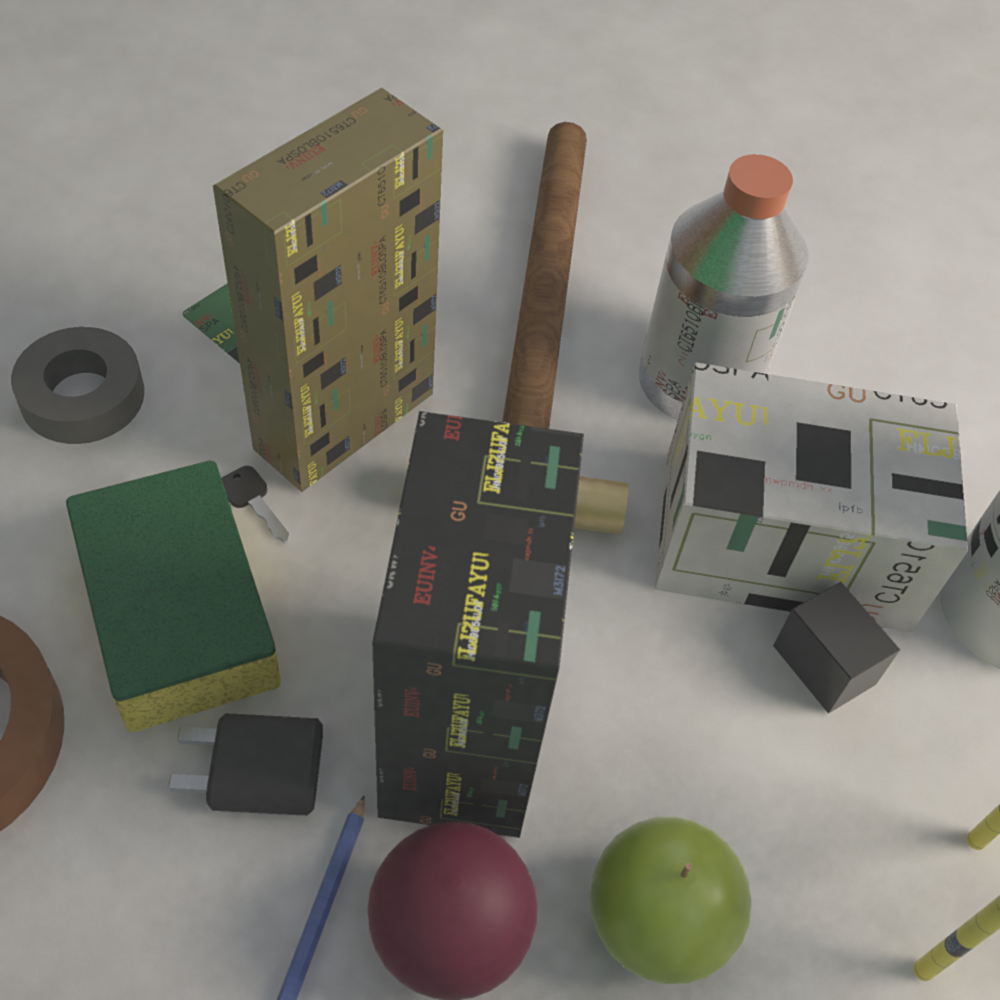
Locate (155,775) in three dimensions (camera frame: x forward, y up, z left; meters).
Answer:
(0.553, -0.121, 0.151)

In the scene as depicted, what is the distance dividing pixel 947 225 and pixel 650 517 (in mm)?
307

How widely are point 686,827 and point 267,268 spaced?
11.13 inches

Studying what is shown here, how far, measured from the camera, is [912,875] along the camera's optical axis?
1.808 feet

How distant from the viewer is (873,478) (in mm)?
578

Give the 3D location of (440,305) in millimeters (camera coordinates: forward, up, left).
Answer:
(724, 112, 34)

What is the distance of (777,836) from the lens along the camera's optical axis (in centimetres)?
55.7

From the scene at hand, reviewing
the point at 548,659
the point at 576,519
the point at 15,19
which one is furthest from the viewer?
the point at 15,19

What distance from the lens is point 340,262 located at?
1.782ft

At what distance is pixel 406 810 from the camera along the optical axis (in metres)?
0.537

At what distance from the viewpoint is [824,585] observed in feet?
1.964

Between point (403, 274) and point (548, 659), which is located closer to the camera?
point (548, 659)

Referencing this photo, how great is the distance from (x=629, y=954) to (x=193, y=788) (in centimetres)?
19.6

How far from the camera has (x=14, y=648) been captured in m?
0.557

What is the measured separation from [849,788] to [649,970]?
0.142m

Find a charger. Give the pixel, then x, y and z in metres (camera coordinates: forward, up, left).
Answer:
(257,764), at (0.541, -0.113, 0.104)

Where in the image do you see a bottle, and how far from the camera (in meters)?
(725, 282), 0.603 meters

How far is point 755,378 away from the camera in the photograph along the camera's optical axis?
60.7 centimetres

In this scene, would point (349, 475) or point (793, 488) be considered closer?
point (793, 488)
